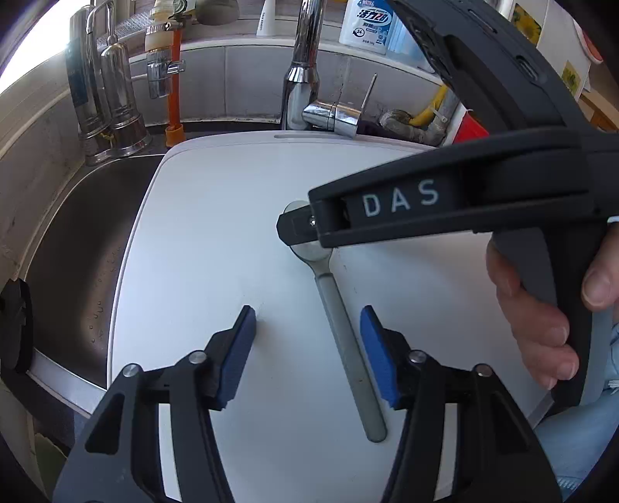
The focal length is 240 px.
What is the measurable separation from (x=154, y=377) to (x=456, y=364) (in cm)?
16.8

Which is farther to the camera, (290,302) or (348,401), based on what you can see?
(290,302)

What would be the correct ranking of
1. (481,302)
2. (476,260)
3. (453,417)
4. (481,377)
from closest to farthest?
(481,377) → (453,417) → (481,302) → (476,260)

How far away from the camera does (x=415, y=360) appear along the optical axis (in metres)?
0.073

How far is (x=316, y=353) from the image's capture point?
0.394 feet

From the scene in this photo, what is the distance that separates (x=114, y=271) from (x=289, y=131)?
1.235 feet

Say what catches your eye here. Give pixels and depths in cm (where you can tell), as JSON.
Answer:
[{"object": "white board", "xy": [216, 232], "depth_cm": 16.0}, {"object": "grey translucent spoon", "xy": [344, 333], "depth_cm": 12.6}, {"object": "steel sink basin", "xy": [74, 247]}, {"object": "orange pipe", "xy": [174, 88]}]

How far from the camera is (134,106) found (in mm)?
235

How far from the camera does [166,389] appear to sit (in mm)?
63

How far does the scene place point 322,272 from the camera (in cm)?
14.5

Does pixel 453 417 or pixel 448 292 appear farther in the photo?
pixel 448 292

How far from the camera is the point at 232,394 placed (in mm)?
74

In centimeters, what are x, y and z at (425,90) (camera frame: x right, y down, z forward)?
(21.3, -29.3, 31.1)

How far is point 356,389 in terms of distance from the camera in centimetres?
10.8

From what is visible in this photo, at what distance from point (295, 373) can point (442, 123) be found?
438 millimetres

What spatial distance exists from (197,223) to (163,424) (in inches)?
5.44

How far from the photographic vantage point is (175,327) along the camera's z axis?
11.7 cm

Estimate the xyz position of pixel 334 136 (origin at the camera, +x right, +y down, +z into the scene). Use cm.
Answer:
(3.5, -14.6, 27.0)
